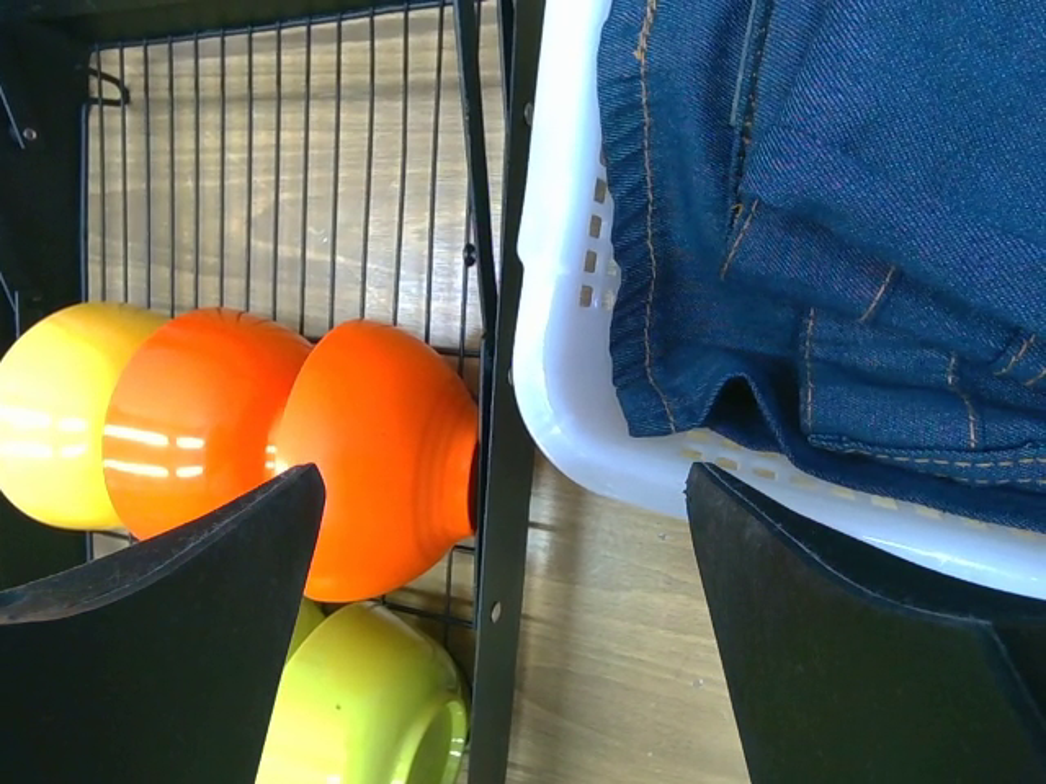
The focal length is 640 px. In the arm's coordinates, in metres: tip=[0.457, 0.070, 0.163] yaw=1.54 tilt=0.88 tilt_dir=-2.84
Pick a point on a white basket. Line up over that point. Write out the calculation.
White basket: pixel (561, 363)
Where the gripper would land: (555, 456)
Error right in the picture ≈ 0.000 m
Error up in the picture ≈ 0.027 m
Picture right, in the arm's axes = (cos(yaw), sin(yaw)) = (cos(1.54), sin(1.54)) = (0.031, 1.000)
Picture up, in the arm's axes = (-sin(yaw), cos(yaw)) = (-1.000, 0.031)
Move = error right × picture right + error up × picture up = 0.000 × (0.031, 1.000) + 0.027 × (-1.000, 0.031) = (-0.027, 0.001) m
Target = tip + move = (0.457, 0.070) + (-0.027, 0.001) = (0.430, 0.071) m
Distance to move = √((-0.027)² + 0.001²) = 0.027 m
Already lined up (within 0.02 m)? 0.027 ≥ 0.02, so no
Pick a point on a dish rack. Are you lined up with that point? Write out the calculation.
Dish rack: pixel (281, 162)
Where the gripper would land: (555, 456)
Error right in the picture ≈ -0.182 m
Error up in the picture ≈ 0.132 m
Picture right, in the arm's axes = (cos(yaw), sin(yaw)) = (cos(1.54), sin(1.54)) = (0.031, 1.000)
Picture up, in the arm's axes = (-sin(yaw), cos(yaw)) = (-1.000, 0.031)
Move = error right × picture right + error up × picture up = -0.182 × (0.031, 1.000) + 0.132 × (-1.000, 0.031) = (-0.138, -0.178) m
Target = tip + move = (0.457, 0.070) + (-0.138, -0.178) = (0.319, -0.108) m
Distance to move = √((-0.138)² + (-0.178)²) = 0.225 m
Lined up (within 0.02 m)? 0.225 ≥ 0.02, so no
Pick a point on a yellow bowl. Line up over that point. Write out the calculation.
Yellow bowl: pixel (59, 371)
Where the gripper would land: (555, 456)
Error right in the picture ≈ -0.220 m
Error up in the picture ≈ 0.025 m
Picture right, in the arm's axes = (cos(yaw), sin(yaw)) = (cos(1.54), sin(1.54)) = (0.031, 1.000)
Picture up, in the arm's axes = (-sin(yaw), cos(yaw)) = (-1.000, 0.031)
Move = error right × picture right + error up × picture up = -0.220 × (0.031, 1.000) + 0.025 × (-1.000, 0.031) = (-0.032, -0.219) m
Target = tip + move = (0.457, 0.070) + (-0.032, -0.219) = (0.425, -0.149) m
Distance to move = √((-0.032)² + (-0.219)²) = 0.221 m
Already lined up (within 0.02 m)? 0.221 ≥ 0.02, so no
